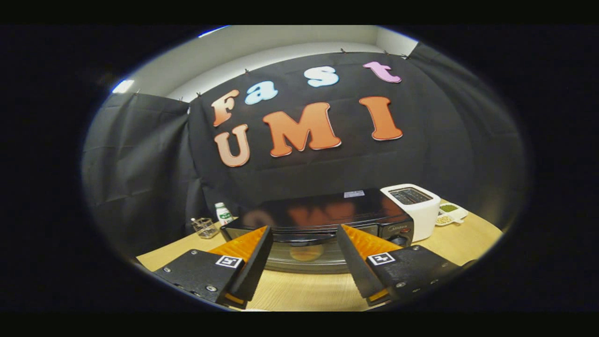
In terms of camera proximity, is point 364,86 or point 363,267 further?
point 364,86

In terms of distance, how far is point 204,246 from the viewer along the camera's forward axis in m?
0.505

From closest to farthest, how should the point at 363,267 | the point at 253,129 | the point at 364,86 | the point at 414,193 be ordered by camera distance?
the point at 363,267
the point at 414,193
the point at 364,86
the point at 253,129

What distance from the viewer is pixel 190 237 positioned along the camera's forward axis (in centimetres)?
60.3

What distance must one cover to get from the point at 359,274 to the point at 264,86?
112.2 cm

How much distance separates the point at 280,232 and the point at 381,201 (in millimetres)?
227

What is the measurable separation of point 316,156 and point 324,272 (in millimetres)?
710

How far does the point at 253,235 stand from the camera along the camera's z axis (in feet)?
0.412

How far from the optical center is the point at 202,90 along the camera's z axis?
39.90 inches

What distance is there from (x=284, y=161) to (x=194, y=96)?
4.044 feet

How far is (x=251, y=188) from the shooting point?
3.331ft

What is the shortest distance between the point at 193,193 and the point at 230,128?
691 millimetres

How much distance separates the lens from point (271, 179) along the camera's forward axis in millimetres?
965

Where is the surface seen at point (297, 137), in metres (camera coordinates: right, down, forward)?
(-0.031, -0.248, 0.871)

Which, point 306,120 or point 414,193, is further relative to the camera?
point 306,120

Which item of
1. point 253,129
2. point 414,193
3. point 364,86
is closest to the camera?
point 414,193

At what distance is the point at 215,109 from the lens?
949 mm

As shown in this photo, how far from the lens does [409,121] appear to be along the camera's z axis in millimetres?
697

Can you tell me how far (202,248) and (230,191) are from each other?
24.88 inches

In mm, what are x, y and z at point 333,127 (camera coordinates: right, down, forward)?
(170, -308, 812)

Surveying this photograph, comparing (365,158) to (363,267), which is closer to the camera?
(363,267)

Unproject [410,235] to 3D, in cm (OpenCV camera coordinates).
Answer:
(17.5, 11.4, 18.5)

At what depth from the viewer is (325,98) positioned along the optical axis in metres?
0.786
